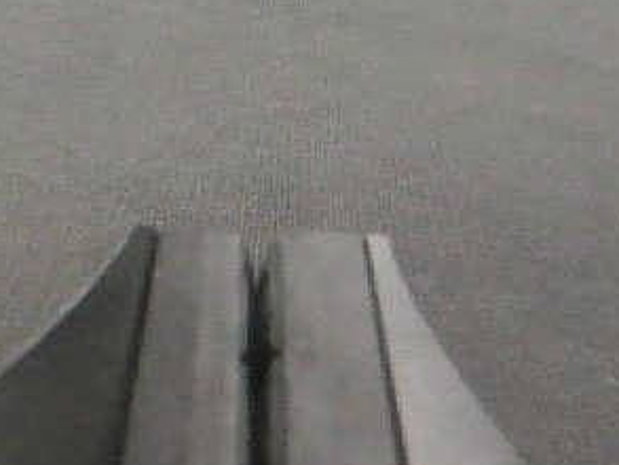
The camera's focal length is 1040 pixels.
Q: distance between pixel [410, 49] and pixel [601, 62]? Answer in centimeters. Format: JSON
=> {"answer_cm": 11.3}
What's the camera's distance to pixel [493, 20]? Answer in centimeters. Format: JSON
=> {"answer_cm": 67.7}
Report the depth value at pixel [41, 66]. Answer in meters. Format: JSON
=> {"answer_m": 0.542}
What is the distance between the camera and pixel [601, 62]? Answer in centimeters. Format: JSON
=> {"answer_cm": 62.6}
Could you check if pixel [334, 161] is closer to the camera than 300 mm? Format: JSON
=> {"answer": false}
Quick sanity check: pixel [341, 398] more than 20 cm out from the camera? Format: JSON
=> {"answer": false}
